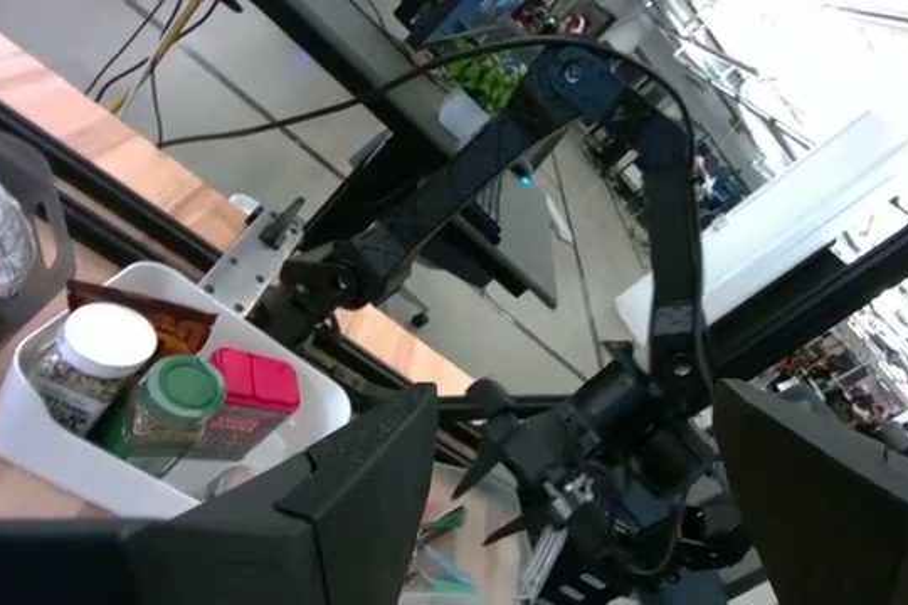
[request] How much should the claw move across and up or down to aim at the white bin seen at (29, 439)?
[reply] left by 305 millimetres, then down by 126 millimetres
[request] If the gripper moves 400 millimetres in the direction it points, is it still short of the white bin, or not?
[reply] no
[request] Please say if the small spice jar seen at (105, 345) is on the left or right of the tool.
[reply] left
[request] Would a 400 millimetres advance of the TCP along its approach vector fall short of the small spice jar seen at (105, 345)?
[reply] no
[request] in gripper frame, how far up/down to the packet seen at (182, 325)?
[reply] down by 76 millimetres
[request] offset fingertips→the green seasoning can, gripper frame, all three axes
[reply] left by 238 millimetres, then down by 127 millimetres, then forward by 182 millimetres
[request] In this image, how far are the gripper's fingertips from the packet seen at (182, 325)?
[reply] roughly 342 millimetres
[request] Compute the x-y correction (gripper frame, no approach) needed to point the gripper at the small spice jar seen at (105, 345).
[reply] left by 251 millimetres, then down by 69 millimetres
